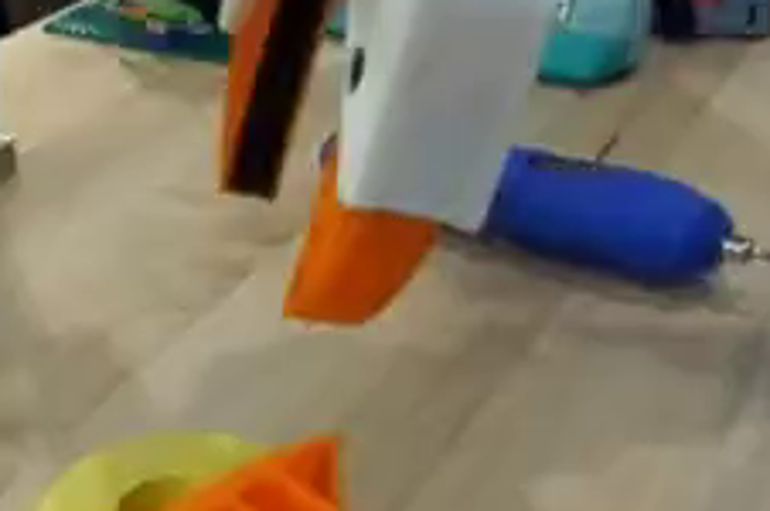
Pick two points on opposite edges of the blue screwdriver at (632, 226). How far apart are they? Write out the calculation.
Real size ≈ 4.6 cm
Edge pixels: (620, 274), (647, 173)
Size in pixels = sqrt((647 - 620)^2 + (274 - 173)^2) = 105 px
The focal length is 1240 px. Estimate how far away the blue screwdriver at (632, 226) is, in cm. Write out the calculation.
Depth = focal length * real size / size in pixels = 1240 * 4.6 / 105 = 54.3 cm
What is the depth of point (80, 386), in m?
0.507
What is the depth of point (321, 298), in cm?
28.8
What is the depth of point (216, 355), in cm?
52.2
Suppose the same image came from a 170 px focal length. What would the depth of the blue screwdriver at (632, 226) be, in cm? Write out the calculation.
Depth = focal length * real size / size in pixels = 170 * 4.6 / 105 = 7.4 cm
